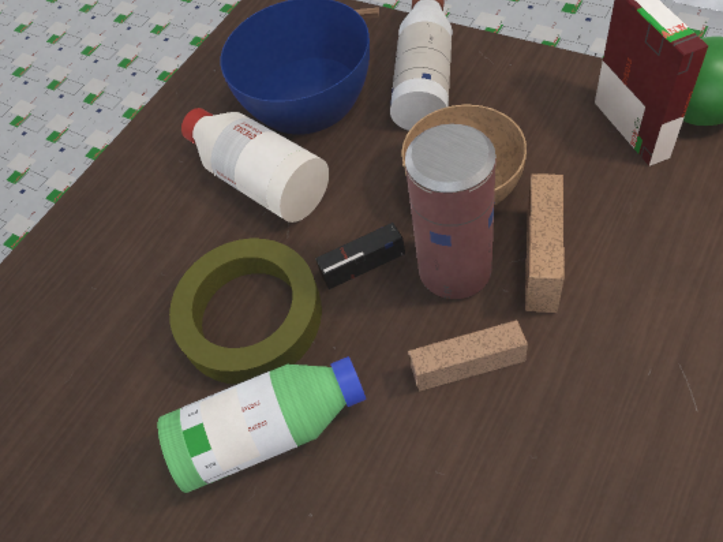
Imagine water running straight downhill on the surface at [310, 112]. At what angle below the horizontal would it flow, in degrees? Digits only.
78

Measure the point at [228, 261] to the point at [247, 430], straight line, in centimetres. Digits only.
14.7

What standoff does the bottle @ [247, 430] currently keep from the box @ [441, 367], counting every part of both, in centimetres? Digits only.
3.6

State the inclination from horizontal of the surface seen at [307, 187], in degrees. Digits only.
90

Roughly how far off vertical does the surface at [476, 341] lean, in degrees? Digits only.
90

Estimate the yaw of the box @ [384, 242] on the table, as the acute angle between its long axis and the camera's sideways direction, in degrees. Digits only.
25

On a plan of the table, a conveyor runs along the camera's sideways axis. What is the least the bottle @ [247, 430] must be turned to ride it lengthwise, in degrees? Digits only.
22

